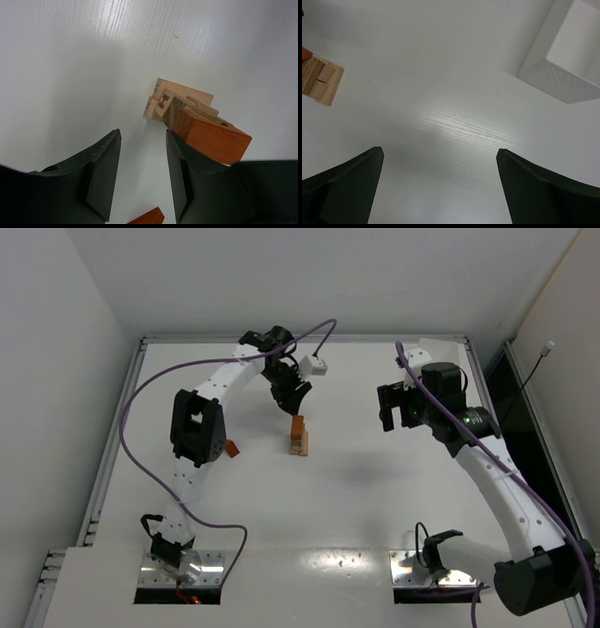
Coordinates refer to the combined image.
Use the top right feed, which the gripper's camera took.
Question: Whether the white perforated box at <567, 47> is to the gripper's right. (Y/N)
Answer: Y

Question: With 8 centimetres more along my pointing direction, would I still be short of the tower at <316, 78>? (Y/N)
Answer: Y

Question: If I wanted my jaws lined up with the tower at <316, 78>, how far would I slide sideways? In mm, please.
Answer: The lateral offset of the tower at <316, 78> from the gripper fingertips is 200 millimetres left.

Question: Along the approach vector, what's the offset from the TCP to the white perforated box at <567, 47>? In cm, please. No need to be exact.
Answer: In the pointing direction, the distance still to close between the jaws and the white perforated box at <567, 47> is 28 centimetres.

